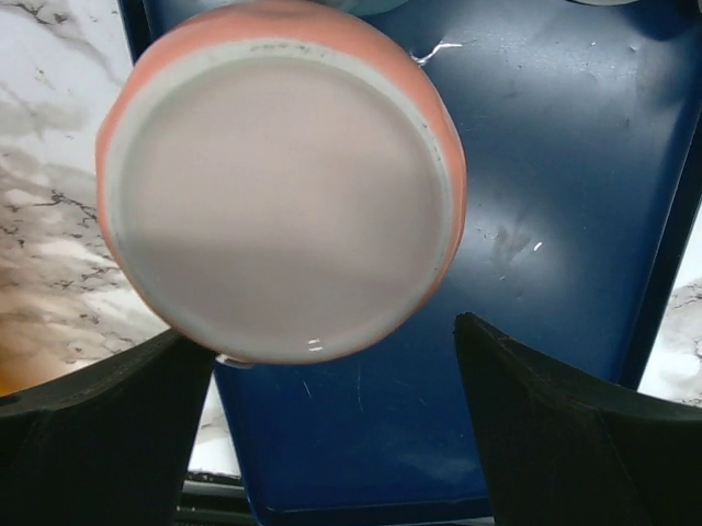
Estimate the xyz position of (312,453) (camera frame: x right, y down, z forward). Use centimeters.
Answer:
(-2.4, 10.8, 25.0)

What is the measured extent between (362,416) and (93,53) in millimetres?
206

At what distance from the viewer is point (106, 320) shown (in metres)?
0.202

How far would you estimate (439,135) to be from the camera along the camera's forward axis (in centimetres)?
8.4

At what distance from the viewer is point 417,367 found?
226 mm

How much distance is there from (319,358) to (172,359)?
0.039 meters

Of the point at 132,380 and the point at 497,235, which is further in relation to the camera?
the point at 497,235

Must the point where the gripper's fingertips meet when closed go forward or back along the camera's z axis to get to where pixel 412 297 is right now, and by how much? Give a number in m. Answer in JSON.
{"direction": "back", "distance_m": 0.049}

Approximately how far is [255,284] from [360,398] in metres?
0.155

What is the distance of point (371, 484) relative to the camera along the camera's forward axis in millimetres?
267

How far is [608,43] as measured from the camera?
15.9cm

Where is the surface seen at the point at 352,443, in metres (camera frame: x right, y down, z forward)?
(-0.001, 0.102, 0.249)

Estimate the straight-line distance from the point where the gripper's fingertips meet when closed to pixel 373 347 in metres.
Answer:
0.075

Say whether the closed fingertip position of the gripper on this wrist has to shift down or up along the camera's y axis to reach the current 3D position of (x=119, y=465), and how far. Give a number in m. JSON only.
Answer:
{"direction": "down", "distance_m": 0.022}

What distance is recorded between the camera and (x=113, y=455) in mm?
85

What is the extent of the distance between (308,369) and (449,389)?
0.078 meters

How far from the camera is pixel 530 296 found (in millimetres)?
211

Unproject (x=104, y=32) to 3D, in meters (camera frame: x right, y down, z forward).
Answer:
(-0.086, -0.082, 0.147)

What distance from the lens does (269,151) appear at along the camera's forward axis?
0.082m

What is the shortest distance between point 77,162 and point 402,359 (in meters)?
0.170

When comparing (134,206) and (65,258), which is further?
(65,258)

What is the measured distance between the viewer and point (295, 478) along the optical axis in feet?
0.851

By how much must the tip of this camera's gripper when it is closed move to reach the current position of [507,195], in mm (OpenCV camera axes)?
(73, -50, 36)

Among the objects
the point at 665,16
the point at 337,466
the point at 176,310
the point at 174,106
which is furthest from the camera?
the point at 337,466

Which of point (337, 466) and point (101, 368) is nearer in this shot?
point (101, 368)

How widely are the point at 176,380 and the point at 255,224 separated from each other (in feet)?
0.176

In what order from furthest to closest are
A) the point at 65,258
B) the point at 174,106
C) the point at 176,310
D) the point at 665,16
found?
1. the point at 65,258
2. the point at 665,16
3. the point at 176,310
4. the point at 174,106
